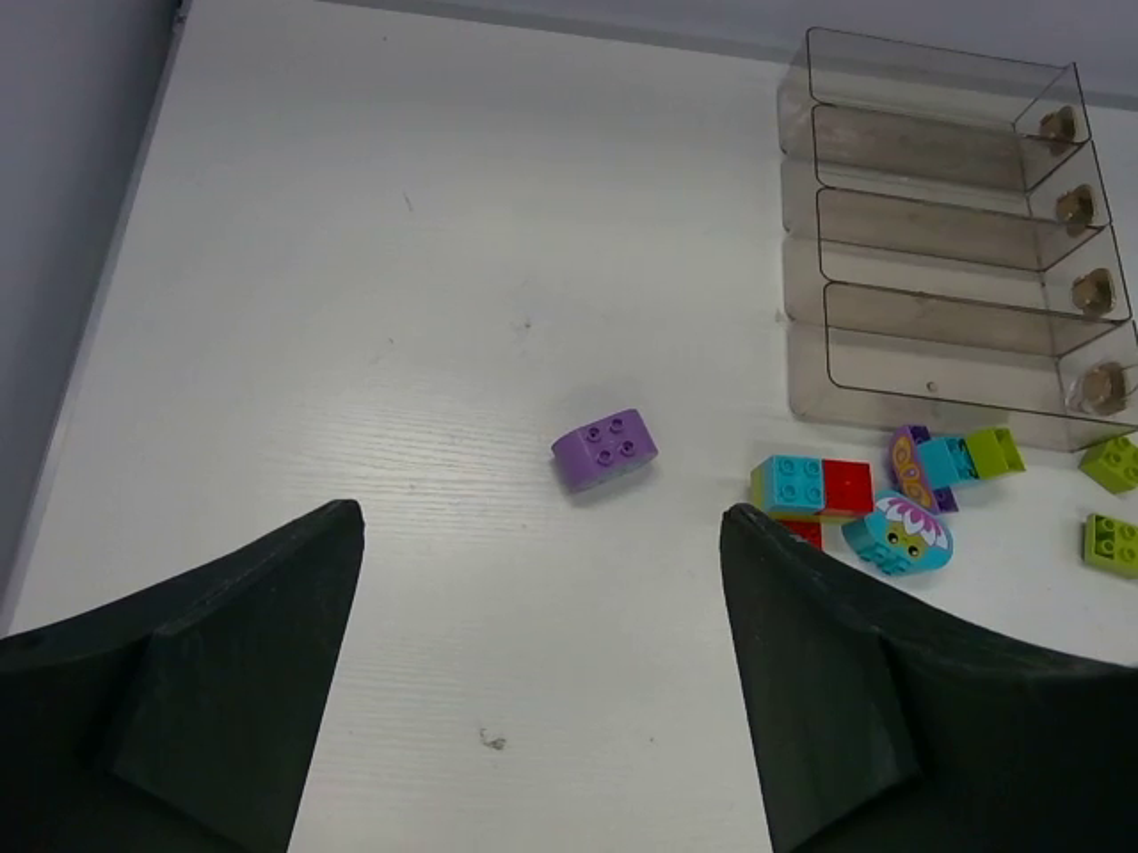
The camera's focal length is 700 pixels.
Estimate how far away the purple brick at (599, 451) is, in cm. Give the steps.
Real size ≈ 5.9 cm
Endpoints: (559, 467), (647, 432)
Apparent size = √((647 − 559)² + (467 − 432)²) = 95 px
Distance from the camera = focal length × real size / apparent size = 700 × 5.9 / 95 = 43.5 cm
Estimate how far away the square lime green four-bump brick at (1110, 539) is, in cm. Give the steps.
Real size ≈ 3.7 cm
Endpoints: (1110, 518), (1110, 571)
Apparent size = 571 − 518 = 53 px
Distance from the camera = focal length × real size / apparent size = 700 × 3.7 / 53 = 48.9 cm
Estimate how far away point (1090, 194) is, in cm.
53.4
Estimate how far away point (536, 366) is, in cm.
48.8
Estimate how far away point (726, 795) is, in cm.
41.0
